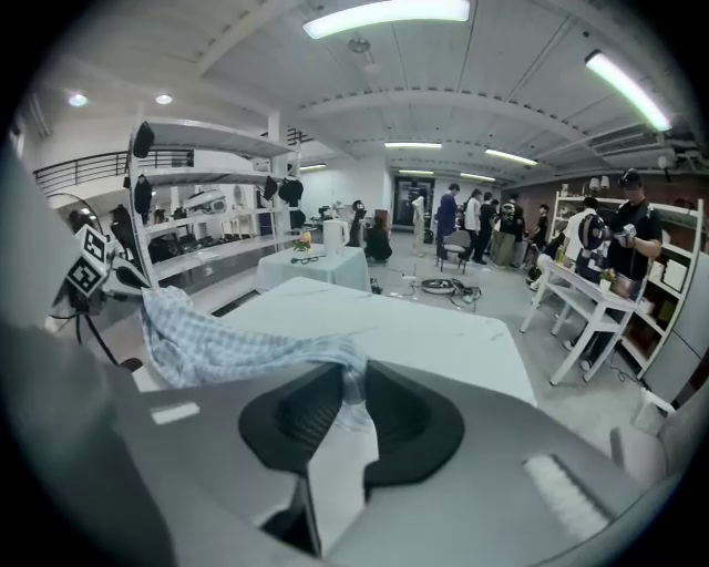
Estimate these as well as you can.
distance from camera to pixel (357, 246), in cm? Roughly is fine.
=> about 264 centimetres
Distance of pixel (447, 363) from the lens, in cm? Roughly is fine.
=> about 27 centimetres
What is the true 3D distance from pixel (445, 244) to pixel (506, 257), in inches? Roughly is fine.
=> about 79 inches
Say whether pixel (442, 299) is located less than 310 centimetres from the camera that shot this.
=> yep
